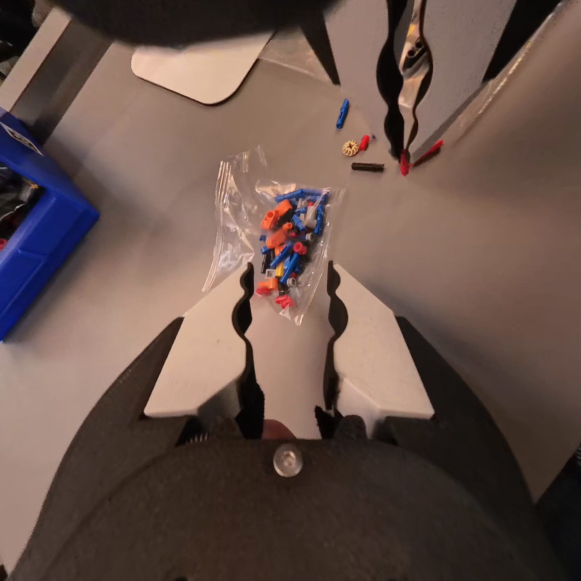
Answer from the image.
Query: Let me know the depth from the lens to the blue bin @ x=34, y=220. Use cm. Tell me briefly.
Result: 21.1 cm, roughly.
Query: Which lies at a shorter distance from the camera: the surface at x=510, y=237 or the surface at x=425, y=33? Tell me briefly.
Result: The surface at x=425, y=33.
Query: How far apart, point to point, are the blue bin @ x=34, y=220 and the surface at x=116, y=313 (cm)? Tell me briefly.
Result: ~10.2 cm
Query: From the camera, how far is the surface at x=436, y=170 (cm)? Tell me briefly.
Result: The camera is 17.5 cm from the surface at x=436, y=170.
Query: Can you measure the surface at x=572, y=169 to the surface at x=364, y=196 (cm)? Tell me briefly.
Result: 12.4 cm
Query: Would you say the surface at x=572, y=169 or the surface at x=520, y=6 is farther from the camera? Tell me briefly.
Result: The surface at x=572, y=169 is the more distant one.
